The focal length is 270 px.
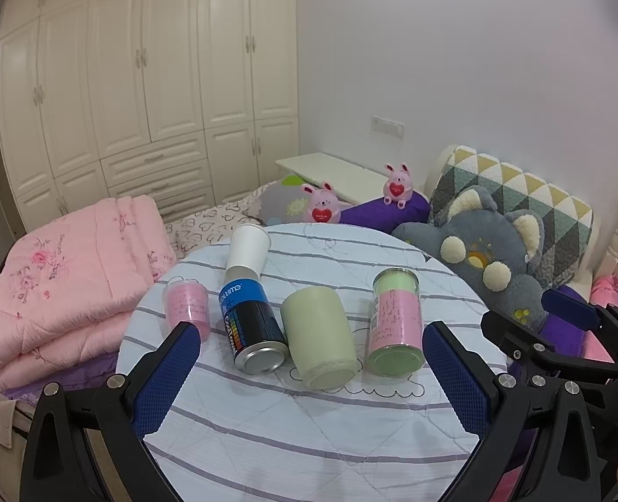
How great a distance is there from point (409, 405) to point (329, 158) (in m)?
1.773

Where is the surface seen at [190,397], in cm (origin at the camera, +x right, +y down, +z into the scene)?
(-13.8, 17.1, 25.9)

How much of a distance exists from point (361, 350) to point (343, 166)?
1.506m

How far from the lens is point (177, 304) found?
0.309 meters

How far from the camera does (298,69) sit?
5.823ft

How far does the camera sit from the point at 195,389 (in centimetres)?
26.9

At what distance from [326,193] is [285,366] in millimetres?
569

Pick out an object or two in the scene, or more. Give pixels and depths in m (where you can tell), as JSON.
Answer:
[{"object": "folded pink quilt", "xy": [67, 282]}, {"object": "striped cloth", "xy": [315, 439], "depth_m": 0.226}, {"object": "small pink cup", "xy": [186, 305], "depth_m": 0.311}, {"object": "black-and-blue spray can", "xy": [252, 325], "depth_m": 0.284}, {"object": "white paper cup", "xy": [247, 249], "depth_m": 0.412}, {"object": "pale green cup", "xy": [319, 338], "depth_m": 0.273}]

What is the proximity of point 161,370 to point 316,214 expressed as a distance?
0.726 meters

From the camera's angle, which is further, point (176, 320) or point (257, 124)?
point (257, 124)

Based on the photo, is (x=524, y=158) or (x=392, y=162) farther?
(x=392, y=162)

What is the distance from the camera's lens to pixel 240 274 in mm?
390

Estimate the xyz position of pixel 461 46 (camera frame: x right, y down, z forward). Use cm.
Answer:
(67.4, -89.5, 78.2)

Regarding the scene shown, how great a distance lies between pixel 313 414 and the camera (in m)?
0.250

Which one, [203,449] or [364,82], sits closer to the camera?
[203,449]

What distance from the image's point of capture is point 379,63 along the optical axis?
46.97 inches

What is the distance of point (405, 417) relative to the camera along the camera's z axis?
239 millimetres

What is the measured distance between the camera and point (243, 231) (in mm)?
430
